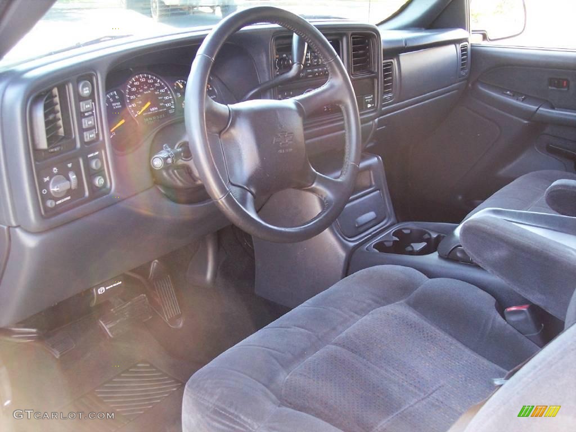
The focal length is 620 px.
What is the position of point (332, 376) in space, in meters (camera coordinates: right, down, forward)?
(0.09, 0.32, 1.23)

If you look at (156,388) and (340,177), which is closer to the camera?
(340,177)

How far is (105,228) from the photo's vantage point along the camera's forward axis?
1.55 m

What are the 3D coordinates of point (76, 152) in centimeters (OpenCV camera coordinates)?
(-47, -14, 137)

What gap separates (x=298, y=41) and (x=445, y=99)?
1.25 m

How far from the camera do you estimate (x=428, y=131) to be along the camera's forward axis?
3.05 meters

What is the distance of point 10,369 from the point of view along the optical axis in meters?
1.74

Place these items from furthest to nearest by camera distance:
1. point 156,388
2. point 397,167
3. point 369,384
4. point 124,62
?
point 397,167, point 156,388, point 124,62, point 369,384

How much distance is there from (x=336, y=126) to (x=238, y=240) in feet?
1.96

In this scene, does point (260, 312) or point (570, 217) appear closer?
point (570, 217)

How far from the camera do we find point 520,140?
295 centimetres

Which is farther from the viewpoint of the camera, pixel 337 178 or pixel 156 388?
pixel 156 388

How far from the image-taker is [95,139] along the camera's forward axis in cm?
141

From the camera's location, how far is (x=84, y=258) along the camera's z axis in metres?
1.55

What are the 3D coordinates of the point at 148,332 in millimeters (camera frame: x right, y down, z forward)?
(-482, 400, 2129)

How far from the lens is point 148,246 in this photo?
70.1 inches

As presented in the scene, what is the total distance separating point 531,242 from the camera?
1174 mm

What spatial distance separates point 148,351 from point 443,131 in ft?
6.09

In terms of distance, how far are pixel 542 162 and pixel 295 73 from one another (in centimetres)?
154

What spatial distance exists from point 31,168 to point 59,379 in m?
0.84

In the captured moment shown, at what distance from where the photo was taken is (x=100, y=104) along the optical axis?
1.41m

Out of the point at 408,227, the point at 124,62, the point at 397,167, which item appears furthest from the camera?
the point at 397,167

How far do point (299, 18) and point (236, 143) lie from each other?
36cm
